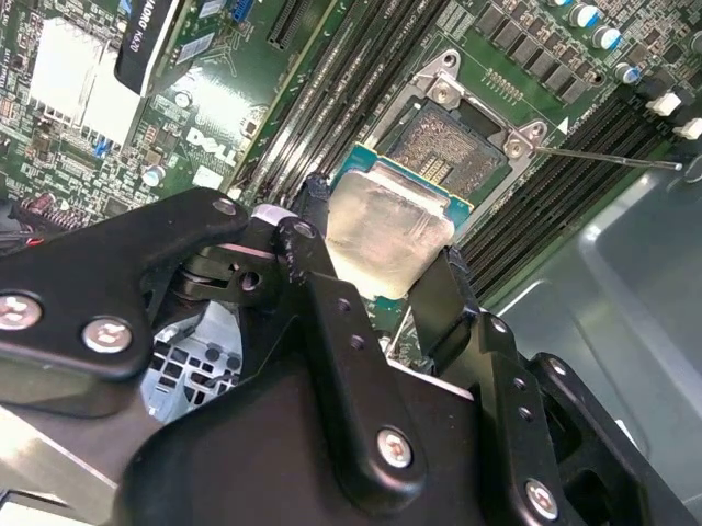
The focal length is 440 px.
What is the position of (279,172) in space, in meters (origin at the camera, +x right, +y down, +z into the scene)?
(-0.036, -0.045, 0.222)

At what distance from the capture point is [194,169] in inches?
8.87

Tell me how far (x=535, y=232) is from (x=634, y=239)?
0.152ft

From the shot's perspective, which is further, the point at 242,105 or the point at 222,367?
the point at 222,367

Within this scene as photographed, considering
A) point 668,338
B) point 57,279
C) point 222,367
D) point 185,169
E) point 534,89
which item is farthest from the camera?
point 222,367

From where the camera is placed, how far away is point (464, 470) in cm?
7.3

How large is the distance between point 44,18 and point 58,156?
0.065 metres

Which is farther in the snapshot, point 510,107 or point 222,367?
point 222,367

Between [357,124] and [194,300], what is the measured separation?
139 millimetres

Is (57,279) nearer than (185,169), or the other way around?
(57,279)

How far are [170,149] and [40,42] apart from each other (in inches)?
2.68

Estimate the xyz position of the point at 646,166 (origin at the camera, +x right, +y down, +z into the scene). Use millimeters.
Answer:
(151, -48, 218)

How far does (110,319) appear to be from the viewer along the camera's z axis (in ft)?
0.205

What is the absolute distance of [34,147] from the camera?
217 millimetres

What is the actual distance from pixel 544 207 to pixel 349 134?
11.2cm

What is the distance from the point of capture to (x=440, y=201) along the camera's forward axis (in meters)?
0.141

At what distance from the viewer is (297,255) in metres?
0.101

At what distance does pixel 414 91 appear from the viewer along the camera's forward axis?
20.0cm

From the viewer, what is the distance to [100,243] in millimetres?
74

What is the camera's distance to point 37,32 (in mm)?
189

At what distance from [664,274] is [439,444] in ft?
0.569

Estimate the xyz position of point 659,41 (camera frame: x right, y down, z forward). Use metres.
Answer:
(0.135, -0.096, 0.187)

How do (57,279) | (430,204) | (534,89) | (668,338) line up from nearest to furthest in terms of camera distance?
(57,279) < (430,204) < (668,338) < (534,89)
